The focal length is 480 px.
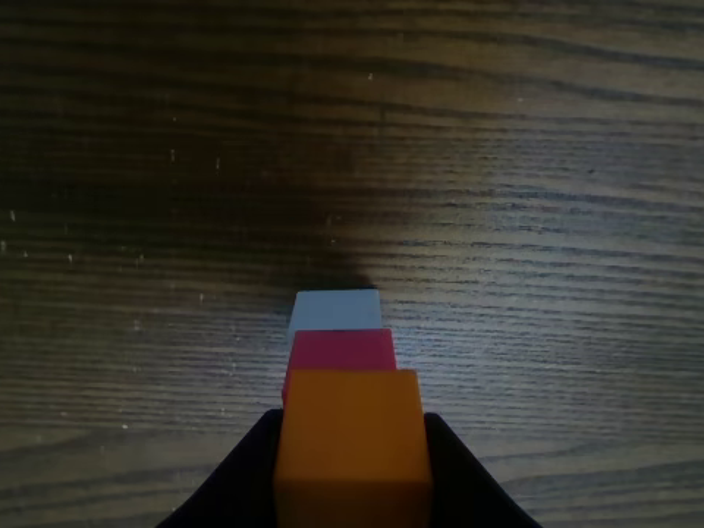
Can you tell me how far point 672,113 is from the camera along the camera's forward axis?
0.134 m

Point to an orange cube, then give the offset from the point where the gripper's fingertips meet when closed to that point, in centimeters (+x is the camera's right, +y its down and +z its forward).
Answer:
(349, 439), offset (0.1, -0.6, -1.5)

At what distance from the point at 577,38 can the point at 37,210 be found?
0.162 m

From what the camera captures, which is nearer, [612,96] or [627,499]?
[612,96]

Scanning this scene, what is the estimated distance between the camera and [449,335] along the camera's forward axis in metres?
0.157

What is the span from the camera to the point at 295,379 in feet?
0.300

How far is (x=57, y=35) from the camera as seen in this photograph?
125 mm

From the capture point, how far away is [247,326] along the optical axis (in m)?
0.155

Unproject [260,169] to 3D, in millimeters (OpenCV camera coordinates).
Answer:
(-27, -27, 138)

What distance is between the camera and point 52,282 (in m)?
0.149

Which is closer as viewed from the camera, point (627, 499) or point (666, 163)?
point (666, 163)

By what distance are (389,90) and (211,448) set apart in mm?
136

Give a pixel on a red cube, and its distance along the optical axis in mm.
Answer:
(343, 349), 110 mm

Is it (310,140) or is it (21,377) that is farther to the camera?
(21,377)

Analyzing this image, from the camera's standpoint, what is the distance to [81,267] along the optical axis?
0.147 metres

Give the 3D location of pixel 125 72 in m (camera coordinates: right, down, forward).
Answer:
(-0.062, -0.052, 0.128)

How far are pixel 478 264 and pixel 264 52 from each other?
0.088 m

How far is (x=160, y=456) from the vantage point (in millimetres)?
173

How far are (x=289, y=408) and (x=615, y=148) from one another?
0.117 m

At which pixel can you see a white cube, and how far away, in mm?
(338, 310), 137 mm
